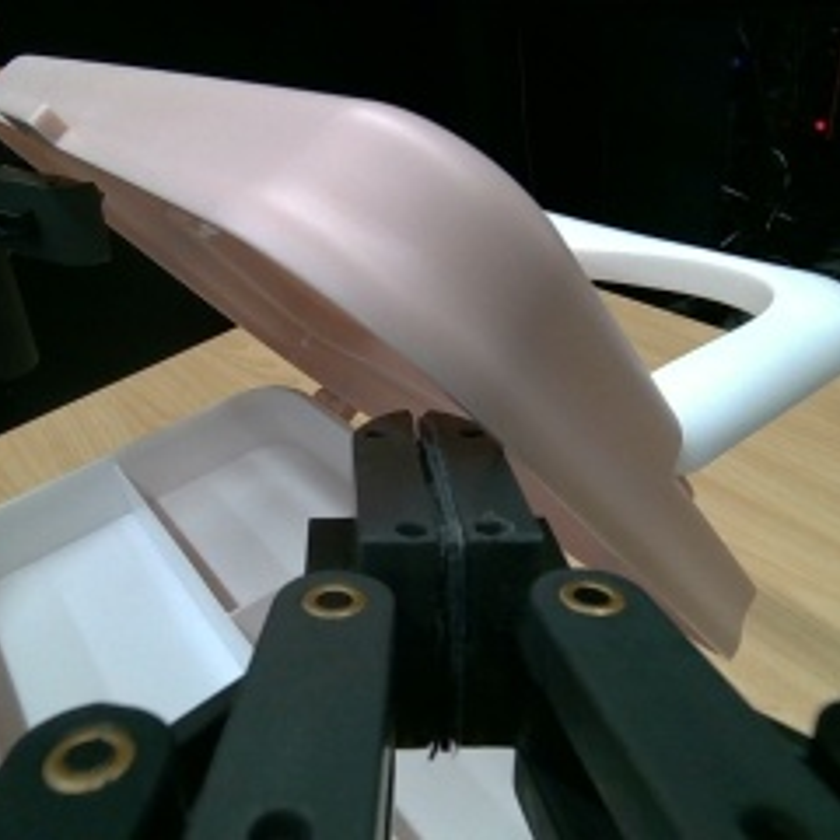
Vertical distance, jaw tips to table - 8.9 inches
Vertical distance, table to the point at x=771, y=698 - 0.0 inches
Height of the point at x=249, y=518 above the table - 4.3 inches
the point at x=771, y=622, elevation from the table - 0.0 inches
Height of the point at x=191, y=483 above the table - 4.3 inches
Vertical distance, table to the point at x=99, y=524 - 4.4 inches
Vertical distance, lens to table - 11.6 inches
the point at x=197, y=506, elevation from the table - 4.2 inches
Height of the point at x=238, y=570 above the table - 4.2 inches
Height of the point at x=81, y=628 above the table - 4.2 inches
